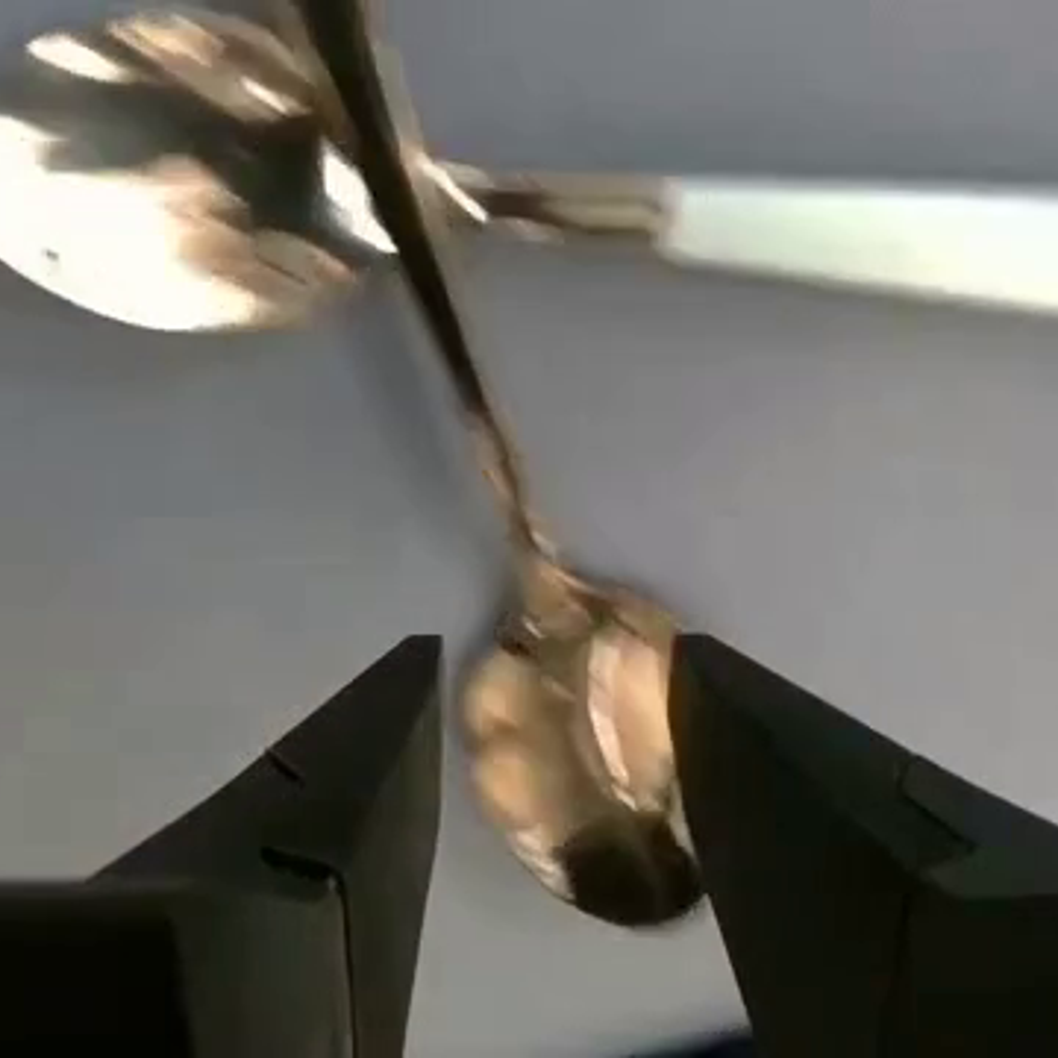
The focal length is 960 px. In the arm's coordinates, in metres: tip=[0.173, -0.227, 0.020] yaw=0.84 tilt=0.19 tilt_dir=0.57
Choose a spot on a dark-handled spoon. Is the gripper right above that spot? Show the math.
Dark-handled spoon: at (565, 771)
Going straight down, the gripper lands at: (539, 596)
Gap right in the picture ≈ 0.004 m
Gap up in the picture ≈ -0.026 m
Picture right, in the arm's axes = (cos(yaw), sin(yaw)) = (cos(0.84), sin(0.84)) = (0.667, 0.745)
Picture up, in the arm's axes = (-sin(yaw), cos(yaw)) = (-0.745, 0.667)
Move = gap right × picture right + gap up × picture up = 0.004 × (0.667, 0.745) + (-0.026) × (-0.745, 0.667) = (0.022, -0.014) m
New position = tip + move = (0.173, -0.227) + (0.022, -0.014) = (0.195, -0.241) m
Distance to move = √(0.022² + (-0.014)²) = 0.026 m
Lined up (within 0.02 m)? 0.026 ≥ 0.02, so no
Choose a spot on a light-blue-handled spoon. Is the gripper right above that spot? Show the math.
Light-blue-handled spoon: at (953, 248)
Going straight down, the gripper lands at: (539, 596)
Gap right in the picture ≈ 0.050 m
Gap up in the picture ≈ 0.046 m
Picture right, in the arm's axes = (cos(yaw), sin(yaw)) = (cos(0.84), sin(0.84)) = (0.667, 0.745)
Picture up, in the arm's axes = (-sin(yaw), cos(yaw)) = (-0.745, 0.667)
Move = gap right × picture right + gap up × picture up = 0.050 × (0.667, 0.745) + 0.046 × (-0.745, 0.667) = (-0.001, 0.068) m
New position = tip + move = (0.173, -0.227) + (-0.001, 0.068) = (0.172, -0.159) m
Distance to move = √((-0.001)² + 0.068²) = 0.068 m
Lined up (within 0.02 m)? 0.068 ≥ 0.02, so no
